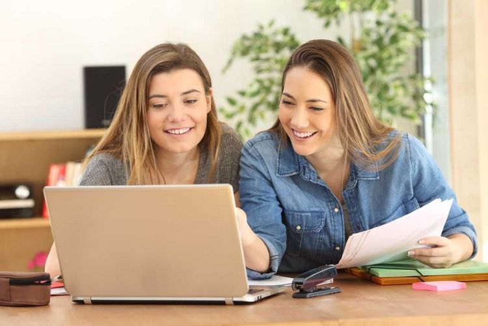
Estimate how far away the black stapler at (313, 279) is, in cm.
252.2
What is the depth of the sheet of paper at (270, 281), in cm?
267.2
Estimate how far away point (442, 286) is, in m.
2.539
